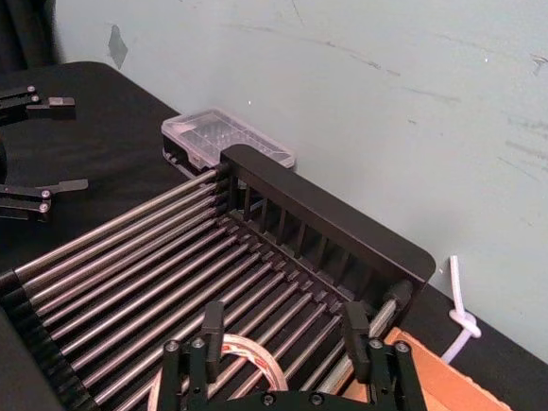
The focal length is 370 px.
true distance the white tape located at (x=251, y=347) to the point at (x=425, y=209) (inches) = 8.0
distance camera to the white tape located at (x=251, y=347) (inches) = 10.9
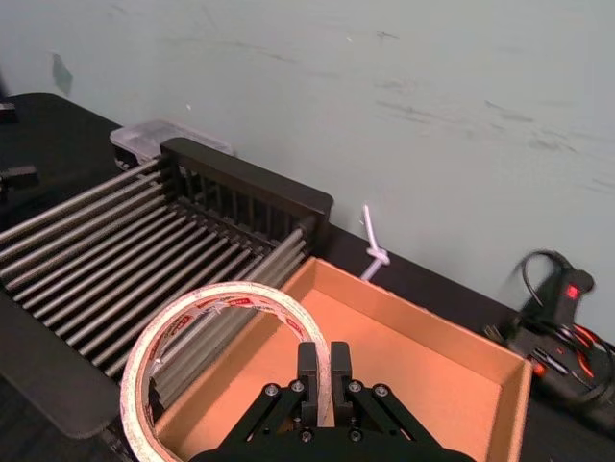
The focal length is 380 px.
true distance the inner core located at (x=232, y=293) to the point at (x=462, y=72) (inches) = 10.3
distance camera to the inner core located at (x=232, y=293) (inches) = 7.6
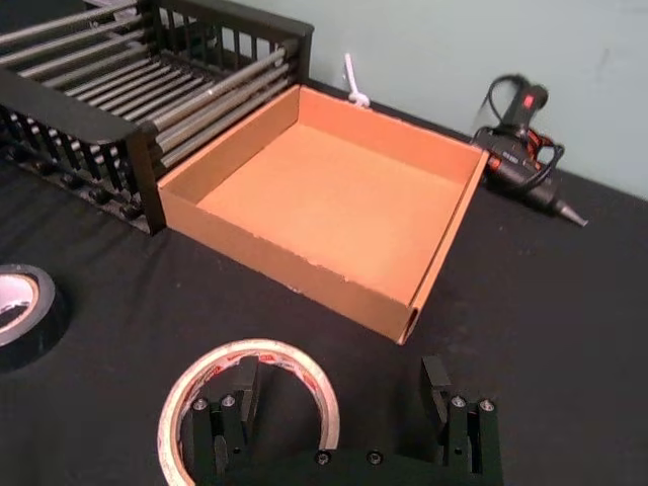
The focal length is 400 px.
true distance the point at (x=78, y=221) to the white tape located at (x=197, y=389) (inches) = 6.8
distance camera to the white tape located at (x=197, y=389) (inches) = 8.8
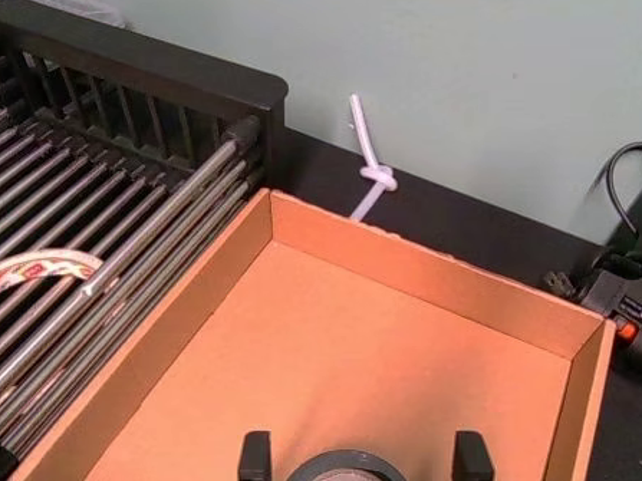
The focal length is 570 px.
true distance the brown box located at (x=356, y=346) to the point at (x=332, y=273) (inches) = 2.1
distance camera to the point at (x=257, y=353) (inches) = 11.7
